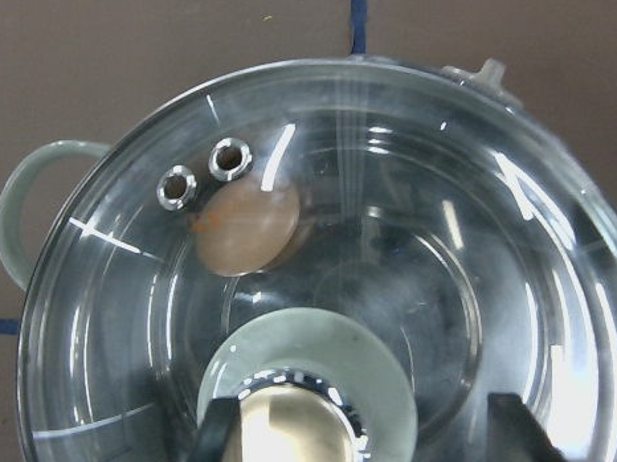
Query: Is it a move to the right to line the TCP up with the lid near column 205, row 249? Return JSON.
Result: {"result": false}
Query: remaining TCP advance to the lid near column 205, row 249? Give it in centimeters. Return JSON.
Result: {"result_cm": 12.8}
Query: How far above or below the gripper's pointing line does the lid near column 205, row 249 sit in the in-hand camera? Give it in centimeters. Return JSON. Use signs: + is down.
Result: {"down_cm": -2.5}
